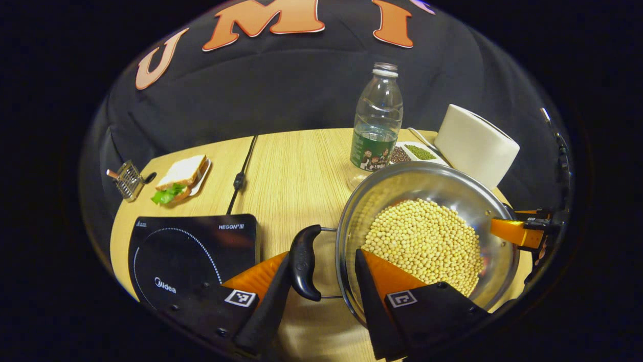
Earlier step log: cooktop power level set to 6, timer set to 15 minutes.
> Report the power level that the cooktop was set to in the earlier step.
Level 6
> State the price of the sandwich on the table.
Can't tell from the photo
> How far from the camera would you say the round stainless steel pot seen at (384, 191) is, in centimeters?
20.0 cm
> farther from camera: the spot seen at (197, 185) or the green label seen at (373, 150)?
The spot seen at (197, 185)
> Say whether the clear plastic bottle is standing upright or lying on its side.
Standing upright
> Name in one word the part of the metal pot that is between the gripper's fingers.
Handle
